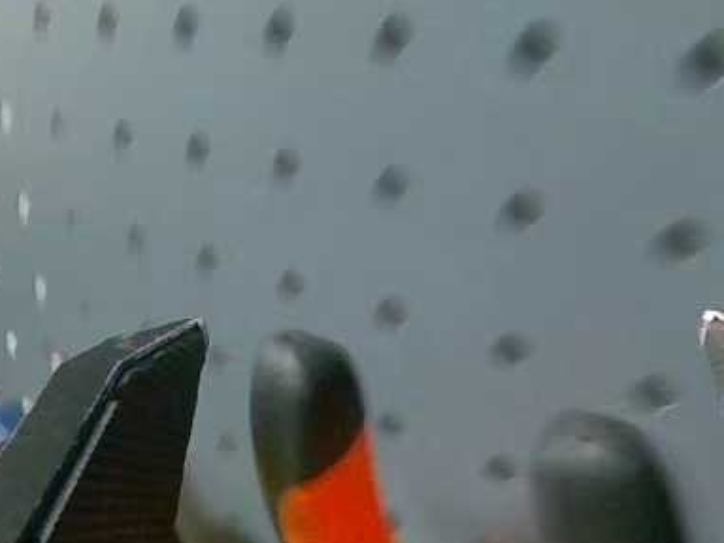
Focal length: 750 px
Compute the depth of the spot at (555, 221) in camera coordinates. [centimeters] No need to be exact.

12 cm

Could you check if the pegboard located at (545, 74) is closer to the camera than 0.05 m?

no

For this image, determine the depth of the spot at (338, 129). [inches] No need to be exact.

6 in

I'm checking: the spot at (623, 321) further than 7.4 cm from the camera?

yes

